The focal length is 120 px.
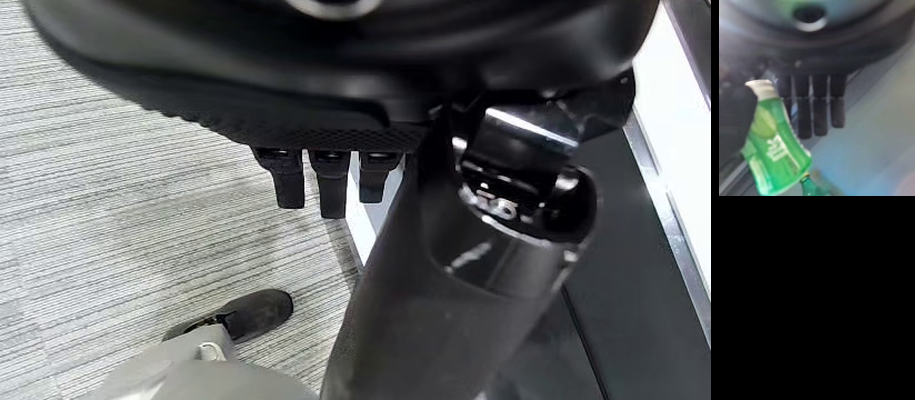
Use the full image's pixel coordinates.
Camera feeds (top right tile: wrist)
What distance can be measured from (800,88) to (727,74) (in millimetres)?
57

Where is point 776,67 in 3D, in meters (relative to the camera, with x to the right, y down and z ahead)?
(-0.024, -0.018, 0.074)

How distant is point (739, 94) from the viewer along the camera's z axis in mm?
64

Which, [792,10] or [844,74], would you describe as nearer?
[792,10]

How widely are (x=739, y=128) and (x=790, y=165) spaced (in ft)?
0.140

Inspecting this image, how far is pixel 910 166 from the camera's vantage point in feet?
0.856

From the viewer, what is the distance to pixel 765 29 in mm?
48

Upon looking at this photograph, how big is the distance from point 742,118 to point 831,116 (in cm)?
7.4

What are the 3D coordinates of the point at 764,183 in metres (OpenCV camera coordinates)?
(-0.035, 0.058, 0.081)

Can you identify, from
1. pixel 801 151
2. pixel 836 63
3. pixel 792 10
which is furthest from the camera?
pixel 801 151

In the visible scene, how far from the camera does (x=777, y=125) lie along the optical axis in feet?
0.278

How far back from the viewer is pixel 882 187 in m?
0.270

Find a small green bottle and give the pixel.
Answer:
(773, 151)

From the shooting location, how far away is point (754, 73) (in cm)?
7.2

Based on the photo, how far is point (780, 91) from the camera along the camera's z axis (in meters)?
0.109

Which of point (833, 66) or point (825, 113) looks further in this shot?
point (825, 113)

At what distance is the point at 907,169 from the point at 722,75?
355 mm

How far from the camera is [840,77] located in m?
0.101
